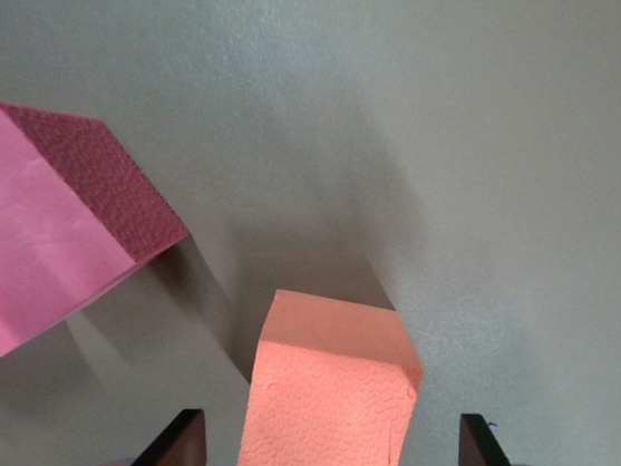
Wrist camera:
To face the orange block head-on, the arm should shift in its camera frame up.
